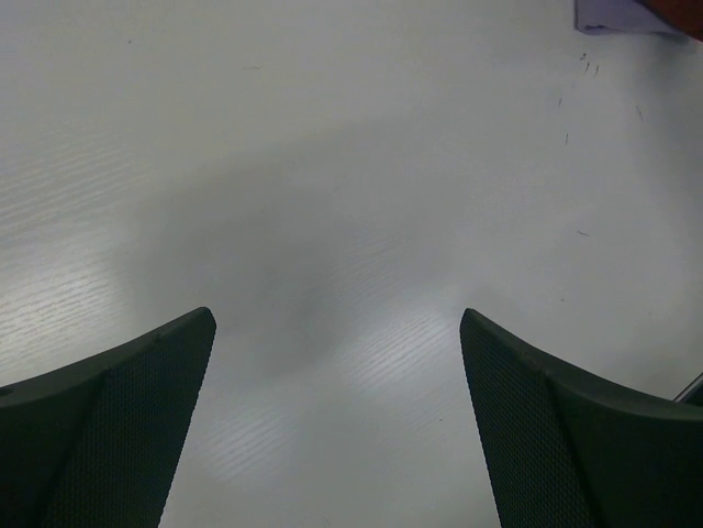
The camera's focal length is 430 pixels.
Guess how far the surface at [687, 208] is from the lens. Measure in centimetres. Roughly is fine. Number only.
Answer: 51
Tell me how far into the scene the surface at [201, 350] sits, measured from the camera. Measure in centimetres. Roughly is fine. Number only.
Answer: 14
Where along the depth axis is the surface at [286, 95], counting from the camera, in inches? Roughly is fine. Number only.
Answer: 12
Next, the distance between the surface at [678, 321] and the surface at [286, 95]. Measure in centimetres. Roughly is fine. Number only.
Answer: 52
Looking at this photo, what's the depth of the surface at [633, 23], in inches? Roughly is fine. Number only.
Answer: 18
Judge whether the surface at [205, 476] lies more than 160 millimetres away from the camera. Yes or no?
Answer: yes
